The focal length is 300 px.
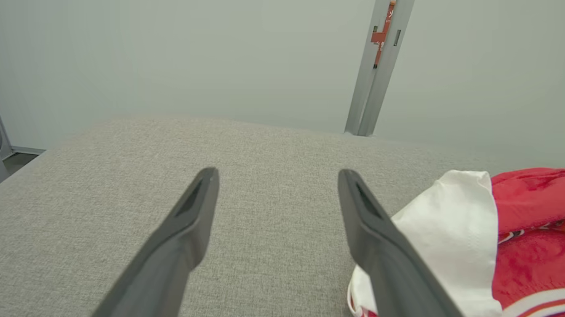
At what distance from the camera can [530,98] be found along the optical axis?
2.433ft

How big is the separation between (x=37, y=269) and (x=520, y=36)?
919mm

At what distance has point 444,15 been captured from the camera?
0.657 m

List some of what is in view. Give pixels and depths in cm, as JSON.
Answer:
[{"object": "garment", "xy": [540, 258], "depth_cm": 22.5}]

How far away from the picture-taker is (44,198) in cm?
27.5

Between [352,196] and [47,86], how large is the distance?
918 mm

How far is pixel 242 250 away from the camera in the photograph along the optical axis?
9.47 inches

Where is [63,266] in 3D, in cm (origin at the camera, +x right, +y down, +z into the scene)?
(-16.3, 8.1, 21.1)

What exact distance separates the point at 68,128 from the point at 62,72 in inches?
6.03

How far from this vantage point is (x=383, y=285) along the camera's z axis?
0.232ft

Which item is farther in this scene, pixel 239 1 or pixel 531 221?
pixel 239 1

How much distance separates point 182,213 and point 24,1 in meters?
0.873

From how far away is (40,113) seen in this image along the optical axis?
771 millimetres

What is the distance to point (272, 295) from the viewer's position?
0.212 meters

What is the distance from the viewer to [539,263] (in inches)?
8.67

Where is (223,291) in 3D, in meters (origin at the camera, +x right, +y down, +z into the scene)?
(-0.042, 0.095, 0.210)

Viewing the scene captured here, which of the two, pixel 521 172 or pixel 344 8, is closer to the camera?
pixel 521 172

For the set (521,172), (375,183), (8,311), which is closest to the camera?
(8,311)
